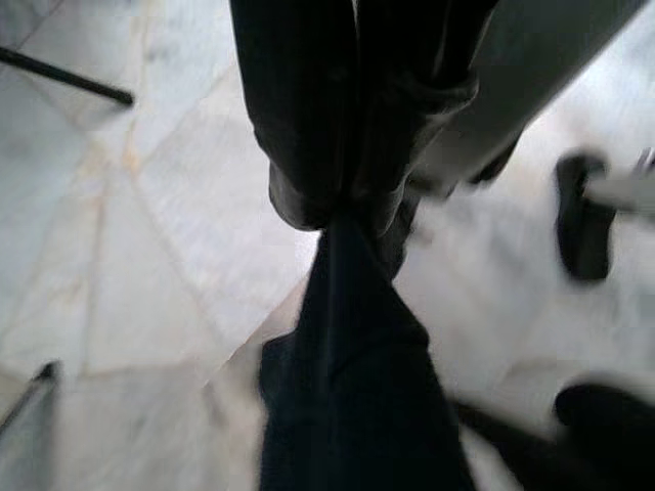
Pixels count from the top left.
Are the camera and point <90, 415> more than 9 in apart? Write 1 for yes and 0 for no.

1

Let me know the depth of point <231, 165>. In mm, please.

587 mm.

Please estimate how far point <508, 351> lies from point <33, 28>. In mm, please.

854 mm.

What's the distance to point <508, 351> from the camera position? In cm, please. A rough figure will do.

53 cm.

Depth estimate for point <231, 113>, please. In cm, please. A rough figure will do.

60 cm.

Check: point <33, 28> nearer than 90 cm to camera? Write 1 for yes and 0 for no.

1

